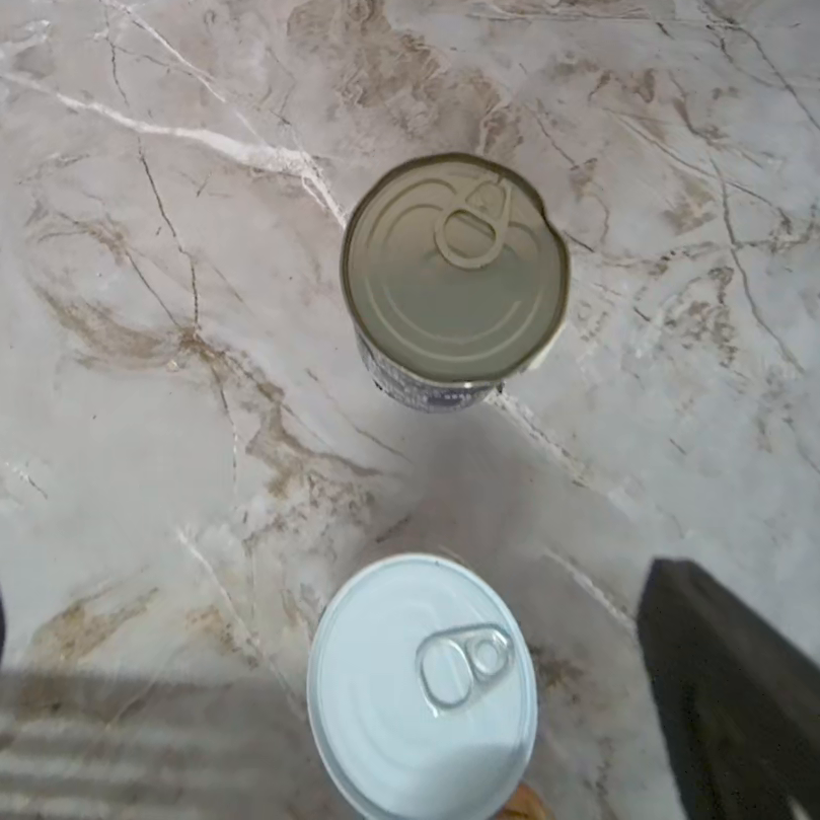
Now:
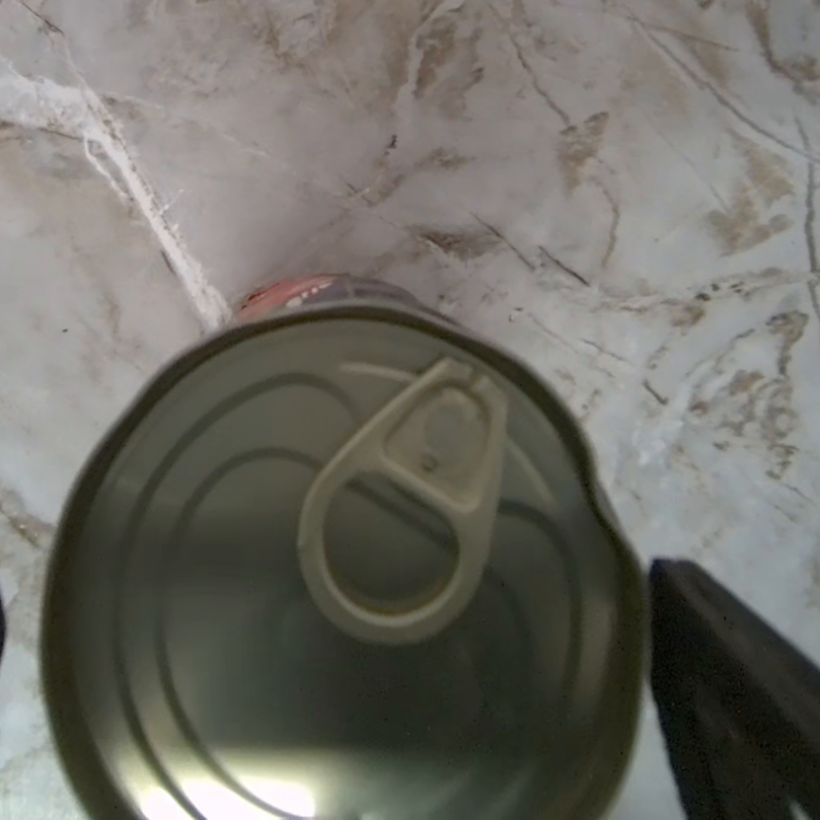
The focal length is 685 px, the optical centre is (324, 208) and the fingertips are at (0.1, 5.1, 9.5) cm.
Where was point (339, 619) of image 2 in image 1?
[450, 258]
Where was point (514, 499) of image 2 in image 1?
[521, 219]
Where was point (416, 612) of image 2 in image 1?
[479, 258]
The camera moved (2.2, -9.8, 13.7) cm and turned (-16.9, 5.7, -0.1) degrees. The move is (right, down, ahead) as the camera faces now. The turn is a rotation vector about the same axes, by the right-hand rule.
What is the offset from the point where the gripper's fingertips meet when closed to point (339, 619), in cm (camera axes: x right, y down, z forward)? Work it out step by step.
Match in image 1: (450, 258)
Lens distortion: small
Corrected for the turn = (450, 258) rotated by (16.9, -5.7, 0.1) degrees = (382, 54)
Disparity in y = 54 - 619 = -565 px
Pixels from centre = 54 - 208 = -154 px
Depth = (focal length * move down - pixels from centre * move ahead) / disparity = (685 * (-9.8) - (-154) * 13.7) / (-565) = (-6713 - (-2109.8)) / (-565) = -4603.2 / (-565) = 8.1 cm
Right of the camera ≈ 0.2 cm
Down from the camera ≈ 4.6 cm
Offset = (right, down, depth) - fingertips = (0.2, 4.6, 8.1) - (0.1, 5.1, 9.5) = (0.1, -0.5, -1.4) cm
Is that point where the fingertips would close? maybe
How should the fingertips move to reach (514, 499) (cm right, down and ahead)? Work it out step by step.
Match in image 1: (521, 219)
Lens distortion: small
Corrected for the turn = (521, 219) rotated by (16.9, -5.7, 0.1) degrees = (455, 14)
Disparity in y = 14 - 499 = -485 px
Pixels from centre = 14 - 208 = -194 px
Depth = (focal length * move down - pixels from centre * move ahead) / disparity = (685 * (-9.8) - (-194) * 13.7) / (-485) = (-6713 - (-2657.8)) / (-485) = -4055.2 / (-485) = 8.4 cm
Right of the camera ≈ 2.3 cm
Down from the camera ≈ 3.3 cm
Offset = (right, down, depth) - fingertips = (2.3, 3.3, 8.4) - (0.1, 5.1, 9.5) = (2.2, -1.8, -1.1) cm
Is that point where the fingertips would close? no
